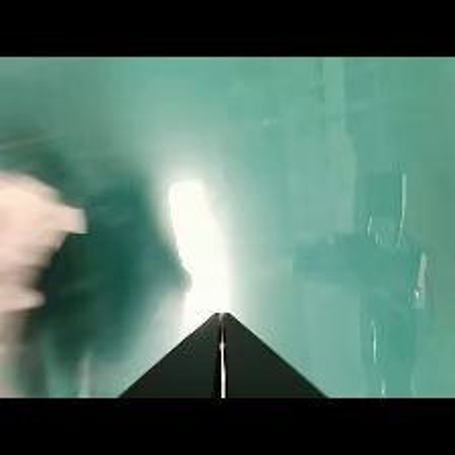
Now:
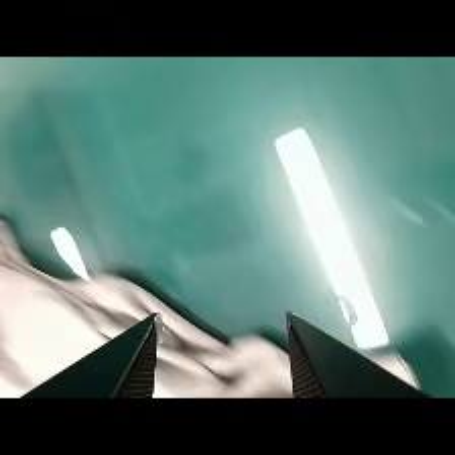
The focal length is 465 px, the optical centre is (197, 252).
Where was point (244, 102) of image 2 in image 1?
[297, 202]
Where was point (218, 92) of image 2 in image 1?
[274, 186]
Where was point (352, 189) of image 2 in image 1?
[375, 301]
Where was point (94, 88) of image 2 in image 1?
[144, 142]
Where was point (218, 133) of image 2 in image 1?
[263, 220]
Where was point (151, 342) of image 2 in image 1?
on the gripper
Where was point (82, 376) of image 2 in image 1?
on the gripper
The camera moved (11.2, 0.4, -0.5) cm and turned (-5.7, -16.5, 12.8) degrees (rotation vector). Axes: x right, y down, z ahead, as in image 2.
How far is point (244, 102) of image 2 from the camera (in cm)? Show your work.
Same point in image 1: (297, 202)
Lens distortion: small
Corrected for the turn = (297, 202) rotated by (5.7, 16.5, -12.8) degrees = (432, 106)
Shift in x = 432 - 244 = 188 px
Pixels from centre = 432 - 197 = 235 px
Depth = (focal length * move right - pixels from centre * move ahead) / shift = (465 * 11.2 - 235 * (-0.5)) / 188 = (5208 - (-117.5)) / 188 = 5325.5 / 188 = 28.3 cm
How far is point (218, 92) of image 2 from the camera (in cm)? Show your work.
Same point in image 1: (274, 186)
Lens distortion: small
Corrected for the turn = (274, 186) rotated by (5.7, 16.5, -12.8) degrees = (400, 96)
Shift in x = 400 - 218 = 182 px
Pixels from centre = 400 - 197 = 203 px
Depth = (focal length * move right - pixels from centre * move ahead) / shift = (465 * 11.2 - 203 * (-0.5)) / 182 = (5208 - (-101.5)) / 182 = 5309.5 / 182 = 29.2 cm
